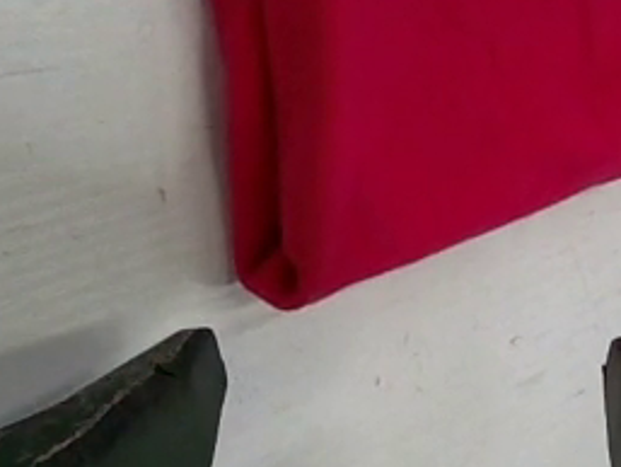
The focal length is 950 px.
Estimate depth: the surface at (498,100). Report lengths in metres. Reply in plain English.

Roughly 0.197 meters from the viewpoint.

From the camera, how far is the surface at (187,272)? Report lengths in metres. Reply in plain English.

Close to 0.171 meters.

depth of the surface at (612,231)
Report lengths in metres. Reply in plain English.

Roughly 0.258 meters.

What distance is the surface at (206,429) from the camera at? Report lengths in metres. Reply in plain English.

0.148 meters.

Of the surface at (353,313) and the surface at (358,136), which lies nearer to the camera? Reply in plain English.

Should be the surface at (358,136).

